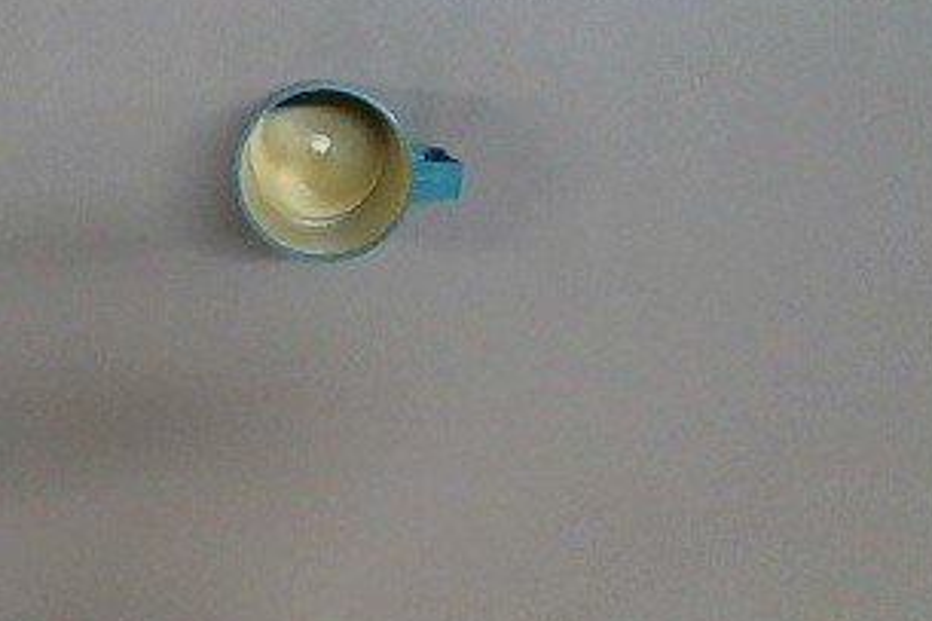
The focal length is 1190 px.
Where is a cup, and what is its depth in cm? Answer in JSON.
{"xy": [334, 172], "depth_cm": 63.0}
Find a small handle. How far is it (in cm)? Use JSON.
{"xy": [435, 172], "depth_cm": 60.8}
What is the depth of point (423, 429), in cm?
66.3
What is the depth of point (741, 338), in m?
0.65
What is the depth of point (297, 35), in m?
0.62
